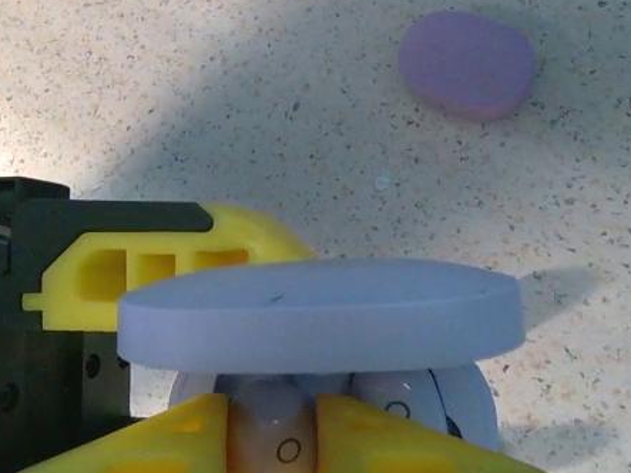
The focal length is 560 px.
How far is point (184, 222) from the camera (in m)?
0.11
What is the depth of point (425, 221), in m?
0.27
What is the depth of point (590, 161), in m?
0.24
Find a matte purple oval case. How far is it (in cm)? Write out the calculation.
Pixel: (466, 64)
Endpoints: (400, 43), (531, 86)
Apparent size = sqrt((531 - 400)^2 + (86 - 43)^2) = 138 px
Physical size ≈ 6.0 cm
Distance = focal length * physical size / apparent size = 560 * 6.0 / 138 = 24.3 cm
